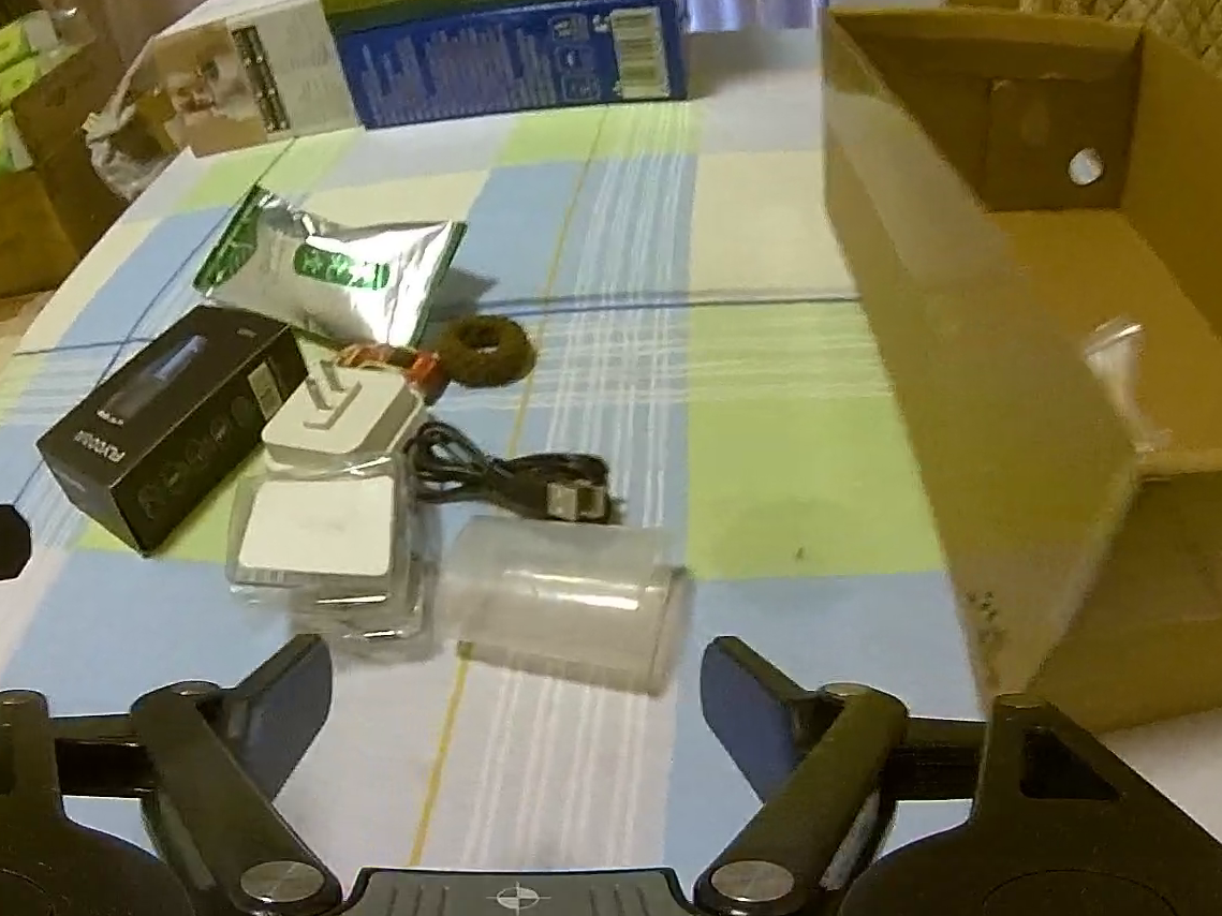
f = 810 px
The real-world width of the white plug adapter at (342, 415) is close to 7 cm.
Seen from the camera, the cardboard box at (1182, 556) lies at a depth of 14 cm.
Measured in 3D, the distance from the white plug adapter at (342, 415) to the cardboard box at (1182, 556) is 31 cm.
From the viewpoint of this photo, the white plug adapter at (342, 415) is 34 cm away.
